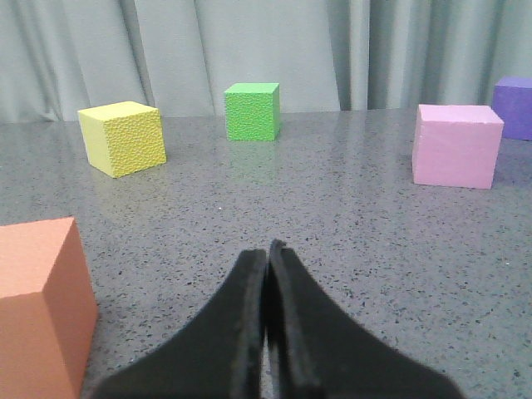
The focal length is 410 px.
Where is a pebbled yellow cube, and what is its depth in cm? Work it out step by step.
Location: (124, 137)
Endpoints: (85, 146), (162, 131)
Size in pixels = √((162 - 85)² + (146 - 131)²) = 78 px
True size ≈ 8.3 cm
Distance from the camera = focal length × true size / size in pixels = 410 × 8.3 / 78 = 43.6 cm
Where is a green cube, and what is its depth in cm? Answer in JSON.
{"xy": [252, 110], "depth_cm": 49.2}
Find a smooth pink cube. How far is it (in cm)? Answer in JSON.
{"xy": [456, 145], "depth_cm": 34.7}
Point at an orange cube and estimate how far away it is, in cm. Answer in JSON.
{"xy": [37, 308], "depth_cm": 15.4}
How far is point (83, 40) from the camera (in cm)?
57.6
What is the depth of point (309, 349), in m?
0.07
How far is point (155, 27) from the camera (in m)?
0.57
